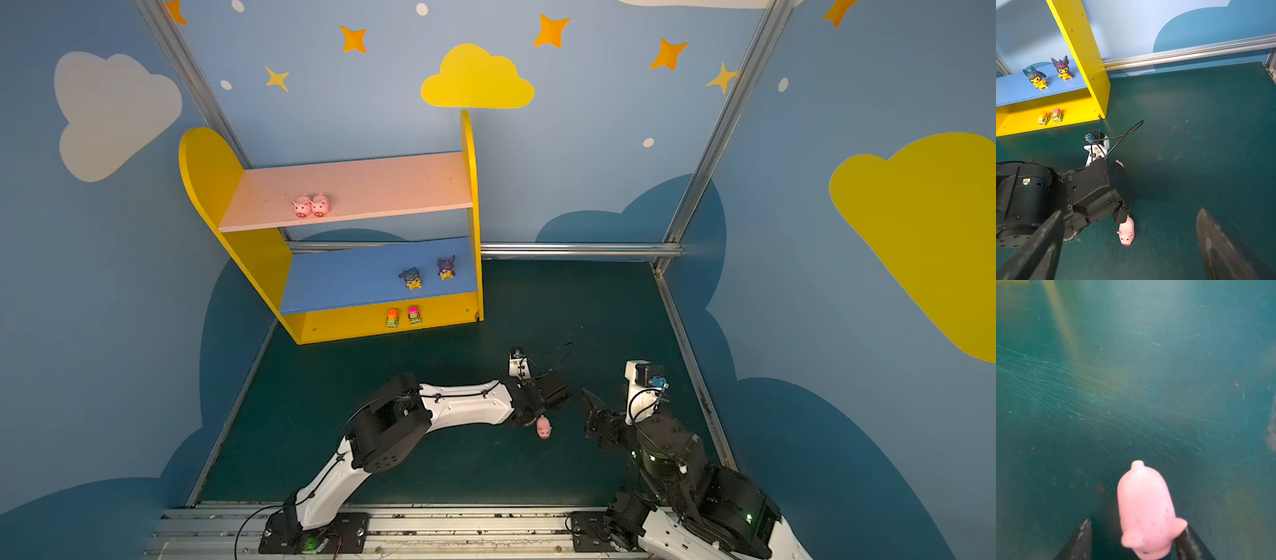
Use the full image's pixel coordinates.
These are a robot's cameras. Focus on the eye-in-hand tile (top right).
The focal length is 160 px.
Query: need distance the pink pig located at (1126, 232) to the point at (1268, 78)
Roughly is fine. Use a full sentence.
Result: The real-world distance between the pink pig located at (1126, 232) and the point at (1268, 78) is approximately 61cm.
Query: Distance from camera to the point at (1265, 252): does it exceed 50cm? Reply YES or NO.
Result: NO.
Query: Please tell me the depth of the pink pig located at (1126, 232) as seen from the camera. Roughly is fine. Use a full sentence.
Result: The camera sees the pink pig located at (1126, 232) at a depth of 33cm.
